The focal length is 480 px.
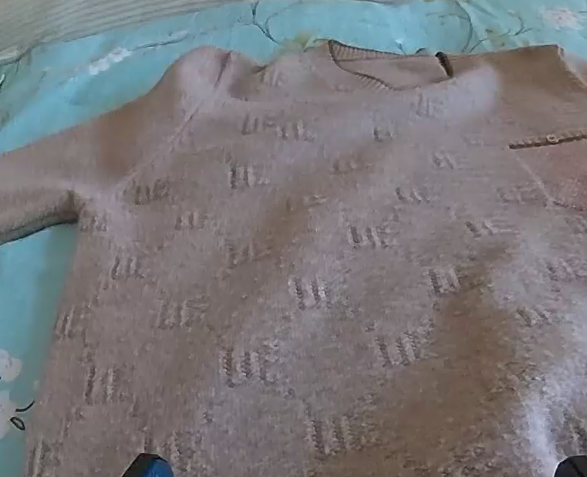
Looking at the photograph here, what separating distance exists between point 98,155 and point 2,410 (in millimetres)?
222

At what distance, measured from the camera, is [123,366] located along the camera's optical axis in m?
0.195

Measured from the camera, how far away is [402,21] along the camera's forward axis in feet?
1.658

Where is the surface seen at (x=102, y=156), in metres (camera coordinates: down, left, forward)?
(-0.069, 0.151, 0.353)

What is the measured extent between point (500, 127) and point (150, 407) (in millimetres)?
284

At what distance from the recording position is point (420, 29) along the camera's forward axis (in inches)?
19.47

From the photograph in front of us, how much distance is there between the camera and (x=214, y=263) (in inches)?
9.49

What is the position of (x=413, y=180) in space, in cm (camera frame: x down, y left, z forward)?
(-3.5, -6.8, 26.6)

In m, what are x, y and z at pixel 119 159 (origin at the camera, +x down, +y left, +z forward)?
(-0.064, 0.134, 0.346)

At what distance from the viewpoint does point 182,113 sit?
375 millimetres

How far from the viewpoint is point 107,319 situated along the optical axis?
220mm

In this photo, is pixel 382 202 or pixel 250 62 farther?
pixel 250 62

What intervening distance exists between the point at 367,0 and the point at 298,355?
528 millimetres

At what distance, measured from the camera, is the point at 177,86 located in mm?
390

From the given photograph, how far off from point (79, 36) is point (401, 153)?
1.595 feet

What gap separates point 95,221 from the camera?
0.286 meters

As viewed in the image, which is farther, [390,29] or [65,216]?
[390,29]

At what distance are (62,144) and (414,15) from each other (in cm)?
41.1

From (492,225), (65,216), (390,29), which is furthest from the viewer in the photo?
(390,29)

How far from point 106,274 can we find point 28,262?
6.7 cm

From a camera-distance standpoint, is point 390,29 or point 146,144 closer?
point 146,144

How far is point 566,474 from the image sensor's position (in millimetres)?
84

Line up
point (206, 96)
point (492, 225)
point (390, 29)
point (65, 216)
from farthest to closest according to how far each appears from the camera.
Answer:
point (390, 29) > point (206, 96) > point (65, 216) > point (492, 225)
